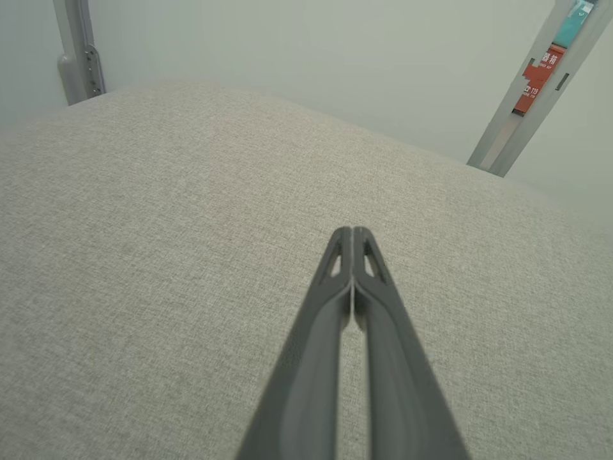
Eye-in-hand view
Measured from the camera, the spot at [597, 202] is 25.6 inches away.
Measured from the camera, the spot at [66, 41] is 26.9 inches away.
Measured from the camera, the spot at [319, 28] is 24.5 inches away.
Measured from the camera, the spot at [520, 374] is 7.3 inches away.
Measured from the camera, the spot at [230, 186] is 10.6 inches away.
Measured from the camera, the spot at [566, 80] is 21.0 inches away.
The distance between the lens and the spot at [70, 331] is 6.8 inches.
